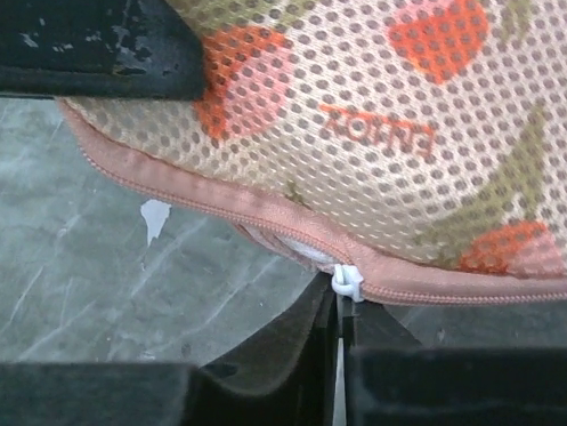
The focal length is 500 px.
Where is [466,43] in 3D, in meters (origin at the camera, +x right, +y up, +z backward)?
(0.038, 0.035, -0.099)

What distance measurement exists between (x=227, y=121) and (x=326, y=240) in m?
0.033

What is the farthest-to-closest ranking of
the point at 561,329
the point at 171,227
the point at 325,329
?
the point at 171,227 → the point at 561,329 → the point at 325,329

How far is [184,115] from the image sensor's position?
10.7cm

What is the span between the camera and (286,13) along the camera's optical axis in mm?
102

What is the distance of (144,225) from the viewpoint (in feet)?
0.633

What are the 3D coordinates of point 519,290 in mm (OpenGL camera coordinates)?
(53, -17, -104)

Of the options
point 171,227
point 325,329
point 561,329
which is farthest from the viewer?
point 171,227

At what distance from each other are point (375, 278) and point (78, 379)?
8.1 cm

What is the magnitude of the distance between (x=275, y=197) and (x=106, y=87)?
3.9 centimetres

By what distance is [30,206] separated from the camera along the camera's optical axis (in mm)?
205

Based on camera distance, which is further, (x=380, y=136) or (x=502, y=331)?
(x=502, y=331)

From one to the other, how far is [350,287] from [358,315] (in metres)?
0.016

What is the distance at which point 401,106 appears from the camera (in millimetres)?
99

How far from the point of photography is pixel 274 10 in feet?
0.336

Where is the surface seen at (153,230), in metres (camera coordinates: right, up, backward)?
(-0.047, -0.006, -0.192)

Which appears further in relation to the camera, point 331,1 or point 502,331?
point 502,331

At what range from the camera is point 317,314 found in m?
0.105

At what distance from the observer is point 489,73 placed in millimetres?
98

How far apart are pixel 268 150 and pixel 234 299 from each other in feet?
0.291

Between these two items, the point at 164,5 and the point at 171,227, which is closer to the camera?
the point at 164,5

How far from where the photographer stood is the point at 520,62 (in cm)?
10.0
